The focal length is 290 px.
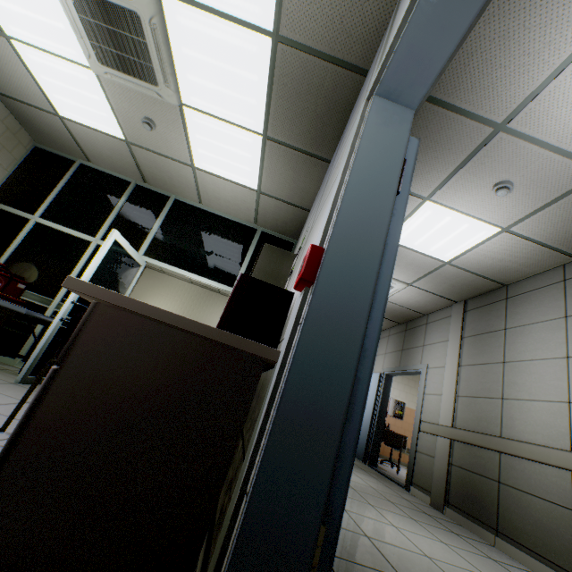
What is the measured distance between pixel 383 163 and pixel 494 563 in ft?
12.0

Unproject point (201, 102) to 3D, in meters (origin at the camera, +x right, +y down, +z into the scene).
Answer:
(-0.92, -1.99, 3.10)

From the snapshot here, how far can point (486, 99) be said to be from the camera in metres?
2.24

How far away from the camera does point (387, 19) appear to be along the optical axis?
6.55ft

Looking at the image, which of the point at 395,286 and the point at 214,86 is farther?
the point at 395,286

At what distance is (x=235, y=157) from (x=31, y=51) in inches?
96.4

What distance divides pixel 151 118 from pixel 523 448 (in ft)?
19.2

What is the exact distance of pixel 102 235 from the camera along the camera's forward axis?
4566mm

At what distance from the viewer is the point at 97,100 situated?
3.56 metres

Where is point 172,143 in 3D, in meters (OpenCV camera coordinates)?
(-1.53, -1.91, 3.84)

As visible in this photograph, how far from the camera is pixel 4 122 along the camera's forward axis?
434 cm

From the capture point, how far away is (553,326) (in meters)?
3.44

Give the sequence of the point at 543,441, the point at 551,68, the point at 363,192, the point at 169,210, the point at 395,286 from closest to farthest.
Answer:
the point at 363,192 → the point at 551,68 → the point at 543,441 → the point at 169,210 → the point at 395,286

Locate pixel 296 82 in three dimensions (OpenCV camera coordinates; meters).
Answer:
(0.09, -1.84, 2.59)

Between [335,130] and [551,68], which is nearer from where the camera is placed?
[551,68]

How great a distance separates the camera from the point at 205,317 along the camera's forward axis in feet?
31.8

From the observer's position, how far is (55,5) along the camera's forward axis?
104 inches

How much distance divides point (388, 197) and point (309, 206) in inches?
122

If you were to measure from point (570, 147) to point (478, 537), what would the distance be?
420 centimetres

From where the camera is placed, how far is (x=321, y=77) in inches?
97.7

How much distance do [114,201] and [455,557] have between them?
6158mm

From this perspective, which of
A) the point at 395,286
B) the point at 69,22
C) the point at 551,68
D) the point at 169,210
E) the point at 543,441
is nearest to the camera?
the point at 551,68

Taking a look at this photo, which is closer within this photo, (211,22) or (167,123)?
(211,22)
